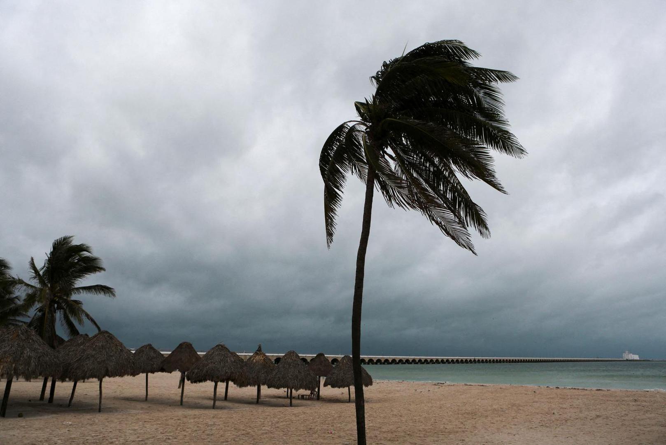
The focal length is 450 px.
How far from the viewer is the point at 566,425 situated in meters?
12.7

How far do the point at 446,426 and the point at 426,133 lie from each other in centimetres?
922

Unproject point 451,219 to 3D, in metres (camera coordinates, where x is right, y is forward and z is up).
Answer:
(1.89, 7.15, 0.05)

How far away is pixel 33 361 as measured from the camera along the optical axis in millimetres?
12414

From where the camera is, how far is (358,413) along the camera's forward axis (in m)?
7.23

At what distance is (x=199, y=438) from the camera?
10.2 meters

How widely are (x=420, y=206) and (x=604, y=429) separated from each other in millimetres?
9705

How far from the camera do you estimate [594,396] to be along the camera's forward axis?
20.6 meters

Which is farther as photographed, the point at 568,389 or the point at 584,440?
the point at 568,389

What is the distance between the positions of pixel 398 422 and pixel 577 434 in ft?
15.5

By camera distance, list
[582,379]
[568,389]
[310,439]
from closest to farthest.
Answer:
[310,439]
[568,389]
[582,379]

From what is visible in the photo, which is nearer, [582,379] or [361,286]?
[361,286]

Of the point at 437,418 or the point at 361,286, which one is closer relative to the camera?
the point at 361,286

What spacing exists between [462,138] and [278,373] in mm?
14114

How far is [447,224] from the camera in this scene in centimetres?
721

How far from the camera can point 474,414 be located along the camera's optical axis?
15102mm

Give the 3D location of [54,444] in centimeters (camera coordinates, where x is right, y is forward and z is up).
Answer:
(-564, 908, -449)

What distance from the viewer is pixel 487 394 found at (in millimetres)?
23375

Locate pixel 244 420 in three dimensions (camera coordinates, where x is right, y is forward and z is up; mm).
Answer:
(-2668, 13469, -5936)

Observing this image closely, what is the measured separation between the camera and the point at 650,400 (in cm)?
1891

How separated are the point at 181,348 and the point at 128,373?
3.46 metres

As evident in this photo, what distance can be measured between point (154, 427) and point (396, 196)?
888 centimetres

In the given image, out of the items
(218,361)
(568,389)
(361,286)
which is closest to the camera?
(361,286)
